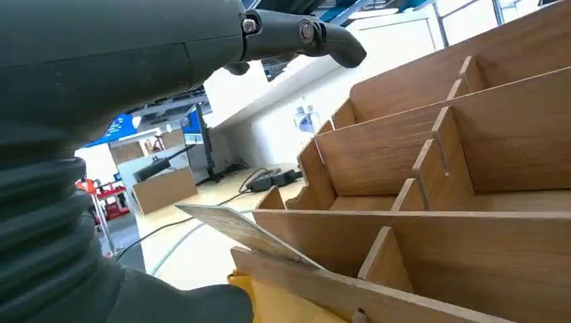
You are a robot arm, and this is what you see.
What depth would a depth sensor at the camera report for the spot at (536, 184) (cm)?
Around 15.2 cm.
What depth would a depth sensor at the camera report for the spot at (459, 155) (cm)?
Around 16.3 cm.
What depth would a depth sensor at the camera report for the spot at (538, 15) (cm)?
Around 15.9 cm.
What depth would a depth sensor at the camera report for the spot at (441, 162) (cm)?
Around 14.6 cm.
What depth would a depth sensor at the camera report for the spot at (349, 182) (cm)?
Around 23.4 cm.
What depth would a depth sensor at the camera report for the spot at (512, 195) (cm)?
Around 15.9 cm.
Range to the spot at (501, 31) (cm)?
Roughly 17.1 cm.
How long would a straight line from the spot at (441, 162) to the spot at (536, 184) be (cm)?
5.5 cm
